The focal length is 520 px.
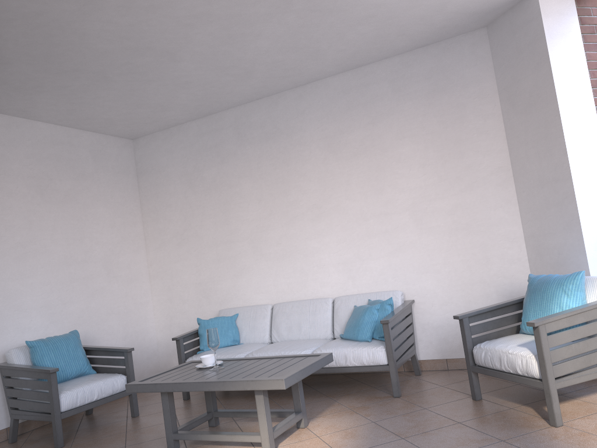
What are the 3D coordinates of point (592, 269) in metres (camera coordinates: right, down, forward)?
(2.13, 0.33, 3.74)

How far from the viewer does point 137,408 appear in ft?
14.9

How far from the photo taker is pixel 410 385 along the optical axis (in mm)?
4266

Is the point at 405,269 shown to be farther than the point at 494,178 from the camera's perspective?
Yes

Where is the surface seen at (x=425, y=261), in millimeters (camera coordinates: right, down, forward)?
(1147, 335, 4678)

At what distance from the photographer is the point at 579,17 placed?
399 centimetres

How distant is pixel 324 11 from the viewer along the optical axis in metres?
3.75

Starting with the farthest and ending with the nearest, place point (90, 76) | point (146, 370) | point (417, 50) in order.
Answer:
point (146, 370) > point (417, 50) > point (90, 76)

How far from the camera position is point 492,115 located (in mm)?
4419

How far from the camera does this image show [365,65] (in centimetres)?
493

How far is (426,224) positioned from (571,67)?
1675mm

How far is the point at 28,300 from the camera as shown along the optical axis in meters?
4.76

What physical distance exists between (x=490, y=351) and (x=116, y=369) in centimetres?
321

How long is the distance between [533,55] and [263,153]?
268 centimetres

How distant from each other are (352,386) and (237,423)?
1.11 meters

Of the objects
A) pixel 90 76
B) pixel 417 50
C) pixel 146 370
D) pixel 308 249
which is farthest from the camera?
pixel 146 370

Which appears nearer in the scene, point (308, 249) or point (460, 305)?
point (460, 305)

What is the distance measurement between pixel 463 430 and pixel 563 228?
5.84ft

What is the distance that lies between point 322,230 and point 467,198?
1.42m

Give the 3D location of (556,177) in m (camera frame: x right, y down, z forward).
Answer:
(1.95, -0.36, 3.92)

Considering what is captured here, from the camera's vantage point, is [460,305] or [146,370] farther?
[146,370]

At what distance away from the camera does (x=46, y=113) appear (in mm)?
4987

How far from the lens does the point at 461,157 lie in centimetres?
454
